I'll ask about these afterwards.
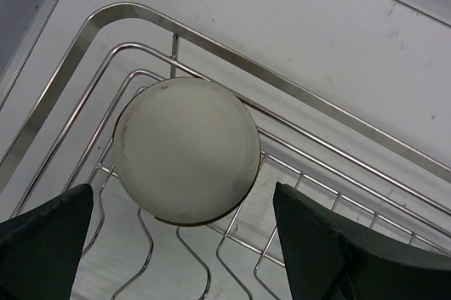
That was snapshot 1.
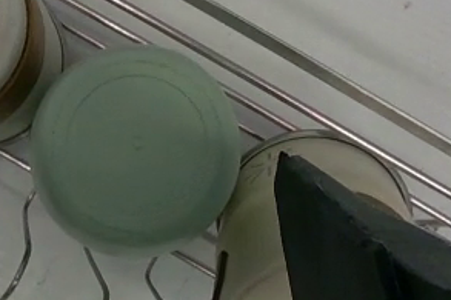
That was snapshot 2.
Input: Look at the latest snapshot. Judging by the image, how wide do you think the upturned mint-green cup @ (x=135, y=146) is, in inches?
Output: 2.2
